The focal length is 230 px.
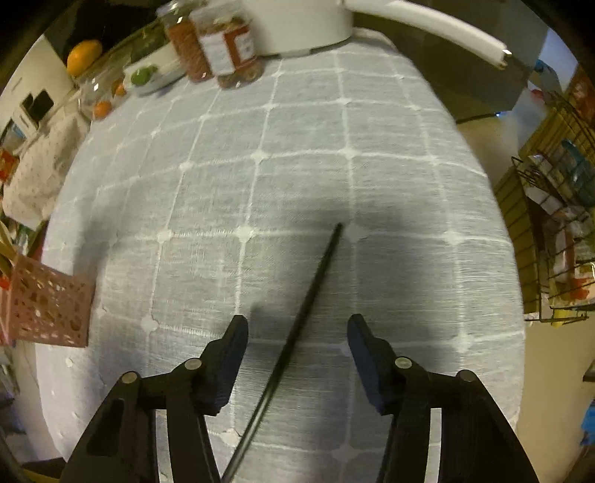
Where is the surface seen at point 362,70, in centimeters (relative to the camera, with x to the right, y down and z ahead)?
(7.4, -22.7, 19.3)

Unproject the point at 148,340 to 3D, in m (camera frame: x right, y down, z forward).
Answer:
(-0.112, 0.059, 0.136)

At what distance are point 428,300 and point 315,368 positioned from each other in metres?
0.079

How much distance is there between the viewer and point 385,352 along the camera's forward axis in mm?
81

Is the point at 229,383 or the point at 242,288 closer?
the point at 229,383

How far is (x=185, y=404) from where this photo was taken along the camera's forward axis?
54 mm

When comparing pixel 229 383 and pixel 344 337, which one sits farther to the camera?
pixel 344 337

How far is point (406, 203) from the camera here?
143 millimetres

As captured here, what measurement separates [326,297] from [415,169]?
0.387 feet

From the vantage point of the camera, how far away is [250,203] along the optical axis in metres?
0.158

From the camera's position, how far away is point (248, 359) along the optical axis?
0.127m

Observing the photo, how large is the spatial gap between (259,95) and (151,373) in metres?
0.278

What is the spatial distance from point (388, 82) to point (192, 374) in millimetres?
298

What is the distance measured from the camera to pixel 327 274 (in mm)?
137

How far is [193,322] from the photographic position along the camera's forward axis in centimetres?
13.7

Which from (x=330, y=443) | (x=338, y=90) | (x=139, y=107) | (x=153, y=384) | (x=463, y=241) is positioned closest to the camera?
(x=153, y=384)

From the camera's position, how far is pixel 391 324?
0.123m

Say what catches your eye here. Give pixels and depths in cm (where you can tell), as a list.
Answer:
- black chopstick [297, 326]: 13.0 cm
- pink holder [48, 307]
